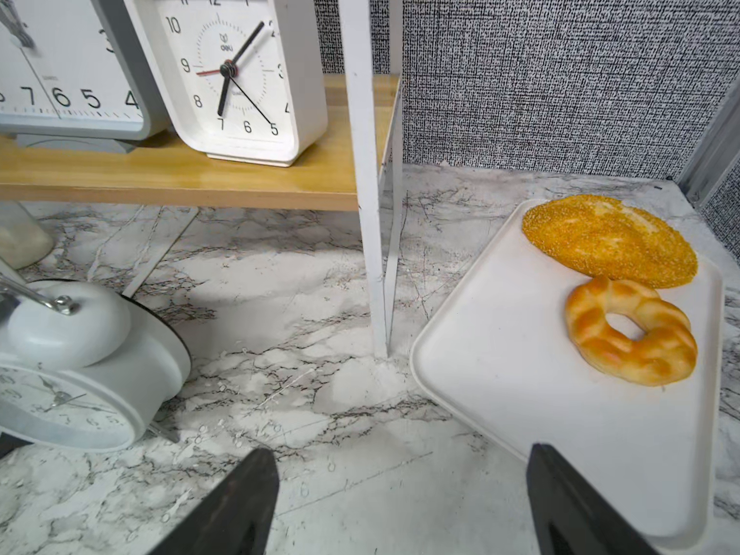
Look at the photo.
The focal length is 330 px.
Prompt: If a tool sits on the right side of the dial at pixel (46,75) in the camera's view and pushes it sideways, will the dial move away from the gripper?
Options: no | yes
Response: yes

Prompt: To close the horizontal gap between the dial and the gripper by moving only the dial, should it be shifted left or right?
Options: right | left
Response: right

